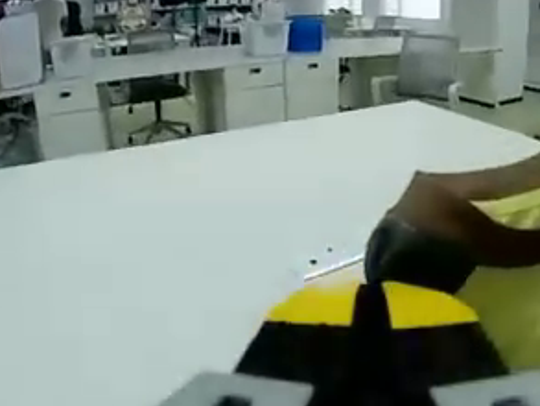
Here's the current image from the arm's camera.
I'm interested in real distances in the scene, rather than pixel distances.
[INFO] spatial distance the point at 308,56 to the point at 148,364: 232 centimetres.
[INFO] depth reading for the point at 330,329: 9 centimetres.
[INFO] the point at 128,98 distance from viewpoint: 305 centimetres.
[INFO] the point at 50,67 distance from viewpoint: 203 centimetres.
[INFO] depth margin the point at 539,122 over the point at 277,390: 310 centimetres.
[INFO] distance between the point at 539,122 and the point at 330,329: 413 centimetres.
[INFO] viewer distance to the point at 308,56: 237 centimetres.
